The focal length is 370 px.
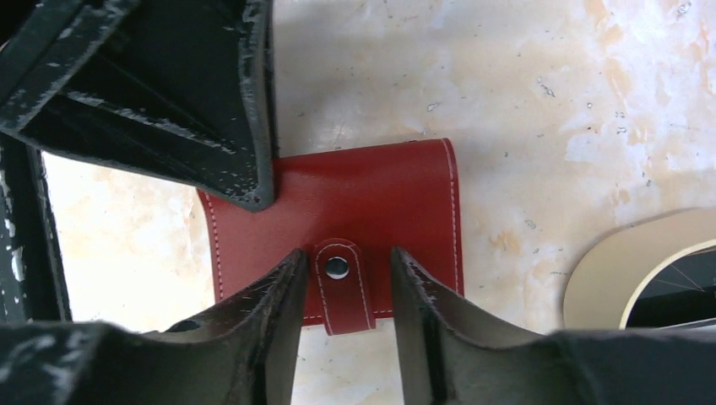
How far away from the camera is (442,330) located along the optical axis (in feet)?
0.229

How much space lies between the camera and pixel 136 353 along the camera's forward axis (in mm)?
37

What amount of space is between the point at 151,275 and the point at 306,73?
0.386 ft

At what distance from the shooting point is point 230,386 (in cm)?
5.5

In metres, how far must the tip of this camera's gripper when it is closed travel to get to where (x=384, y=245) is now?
0.015

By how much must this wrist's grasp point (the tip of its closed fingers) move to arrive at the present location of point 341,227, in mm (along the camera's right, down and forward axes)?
(-3, -11, 1)

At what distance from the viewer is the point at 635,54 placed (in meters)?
0.162

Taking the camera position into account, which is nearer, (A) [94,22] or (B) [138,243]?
(A) [94,22]

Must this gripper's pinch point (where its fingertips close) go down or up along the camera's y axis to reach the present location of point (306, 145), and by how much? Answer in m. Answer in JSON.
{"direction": "up", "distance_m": 0.047}

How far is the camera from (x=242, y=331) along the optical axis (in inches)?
2.73

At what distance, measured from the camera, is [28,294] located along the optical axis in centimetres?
16.9

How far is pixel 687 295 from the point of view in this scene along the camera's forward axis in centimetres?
16.0

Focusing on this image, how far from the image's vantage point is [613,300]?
0.136m

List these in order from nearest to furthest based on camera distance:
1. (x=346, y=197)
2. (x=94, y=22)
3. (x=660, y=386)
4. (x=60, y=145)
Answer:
(x=660, y=386)
(x=94, y=22)
(x=60, y=145)
(x=346, y=197)

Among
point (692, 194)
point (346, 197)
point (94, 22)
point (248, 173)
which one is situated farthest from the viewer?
point (692, 194)

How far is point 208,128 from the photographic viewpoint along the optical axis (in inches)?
4.29

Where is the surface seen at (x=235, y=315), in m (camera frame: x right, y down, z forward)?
(-0.027, 0.024, 0.081)

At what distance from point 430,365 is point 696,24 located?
0.198 metres

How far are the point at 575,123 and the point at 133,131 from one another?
0.579 ft

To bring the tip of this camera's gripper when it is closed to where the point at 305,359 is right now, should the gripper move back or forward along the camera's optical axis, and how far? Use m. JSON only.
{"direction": "forward", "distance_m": 0.027}

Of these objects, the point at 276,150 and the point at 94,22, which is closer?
the point at 94,22

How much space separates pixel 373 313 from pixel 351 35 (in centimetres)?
12.0

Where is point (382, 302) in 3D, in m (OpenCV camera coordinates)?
(0.010, 0.041, 0.152)

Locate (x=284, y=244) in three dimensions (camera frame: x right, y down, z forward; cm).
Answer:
(-3.0, 1.6, 15.1)

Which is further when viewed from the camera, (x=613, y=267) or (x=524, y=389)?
(x=613, y=267)

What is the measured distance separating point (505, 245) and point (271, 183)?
11.1 centimetres

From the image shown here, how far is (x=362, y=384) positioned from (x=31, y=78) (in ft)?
0.552
